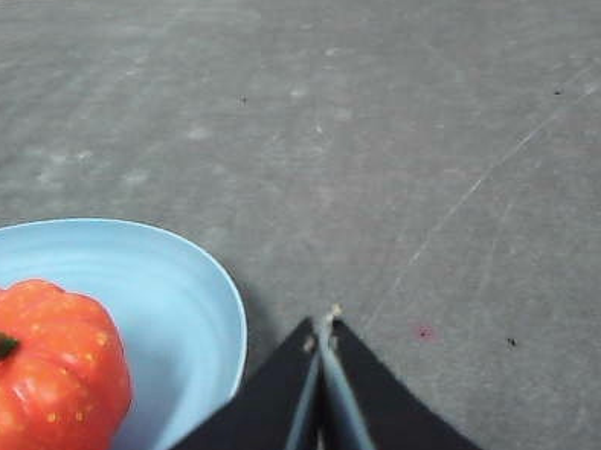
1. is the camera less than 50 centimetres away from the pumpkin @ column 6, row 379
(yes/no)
Yes
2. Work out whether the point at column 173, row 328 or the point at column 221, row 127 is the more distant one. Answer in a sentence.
The point at column 221, row 127 is further away.
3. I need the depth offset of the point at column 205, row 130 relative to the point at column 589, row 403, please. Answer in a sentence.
It's 21.4 centimetres farther away.
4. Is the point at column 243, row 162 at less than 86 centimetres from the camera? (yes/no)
Yes
